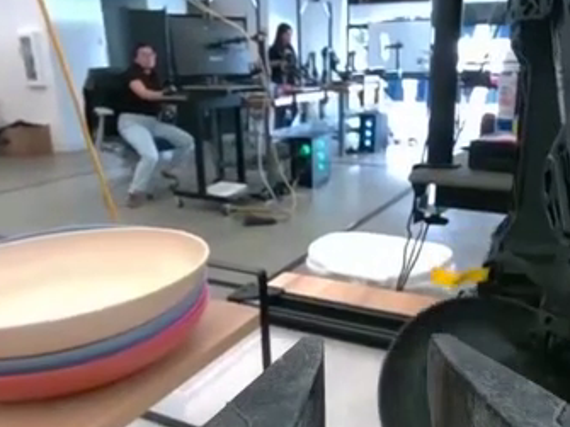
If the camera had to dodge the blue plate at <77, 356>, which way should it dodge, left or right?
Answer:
Right.
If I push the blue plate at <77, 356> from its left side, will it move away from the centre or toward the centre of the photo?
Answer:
Toward the centre.
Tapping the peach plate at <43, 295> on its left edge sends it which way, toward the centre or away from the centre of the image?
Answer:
Toward the centre.
